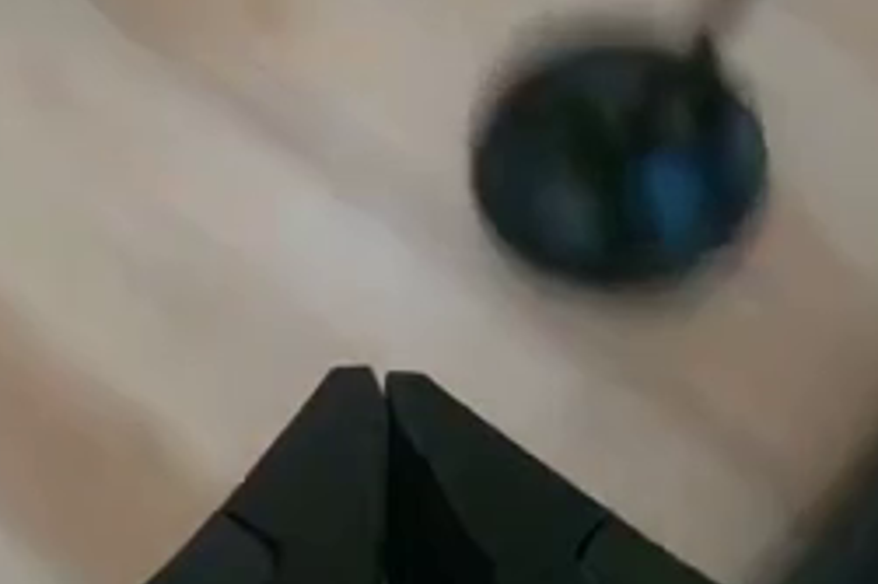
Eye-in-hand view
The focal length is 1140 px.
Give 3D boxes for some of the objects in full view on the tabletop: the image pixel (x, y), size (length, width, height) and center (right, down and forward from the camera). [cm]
dark round object: [603, 166]; [6.5, 5.8, 1.9]; [4.1, -3.0, 27.7] cm

